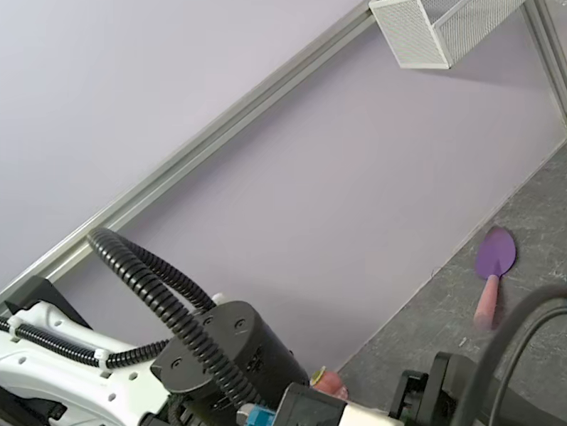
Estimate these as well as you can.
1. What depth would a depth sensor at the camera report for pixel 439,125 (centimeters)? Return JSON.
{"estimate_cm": 81.4}
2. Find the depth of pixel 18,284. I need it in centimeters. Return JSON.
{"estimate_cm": 72.1}
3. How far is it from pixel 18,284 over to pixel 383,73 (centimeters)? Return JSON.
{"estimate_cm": 57.3}
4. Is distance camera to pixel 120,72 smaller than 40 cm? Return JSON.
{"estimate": false}
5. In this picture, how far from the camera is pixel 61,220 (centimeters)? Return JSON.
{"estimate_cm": 72.9}
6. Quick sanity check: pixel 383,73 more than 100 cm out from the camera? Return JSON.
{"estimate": false}
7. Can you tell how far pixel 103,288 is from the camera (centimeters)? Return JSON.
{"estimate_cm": 74.2}
